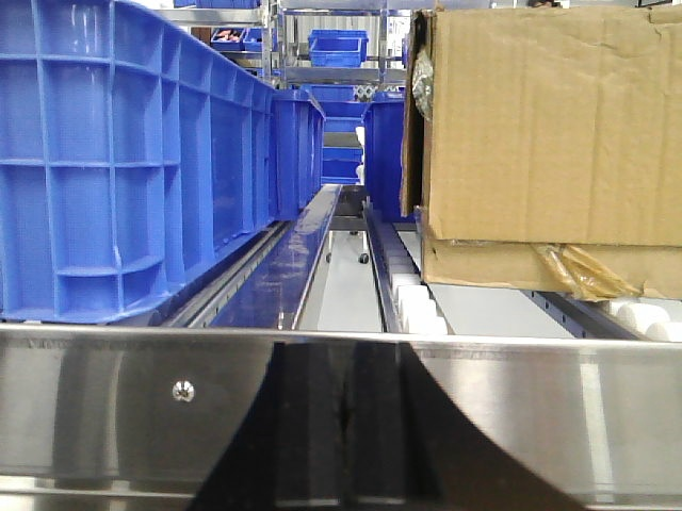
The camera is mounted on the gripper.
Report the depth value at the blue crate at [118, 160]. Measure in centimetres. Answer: That's 27.6 cm.
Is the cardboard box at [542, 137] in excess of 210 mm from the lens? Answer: Yes.
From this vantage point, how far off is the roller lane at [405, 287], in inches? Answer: Depth: 15.2 in.
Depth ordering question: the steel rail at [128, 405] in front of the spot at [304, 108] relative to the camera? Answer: Yes.
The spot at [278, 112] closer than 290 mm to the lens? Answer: No.
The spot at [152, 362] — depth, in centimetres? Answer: The depth is 21.6 cm.
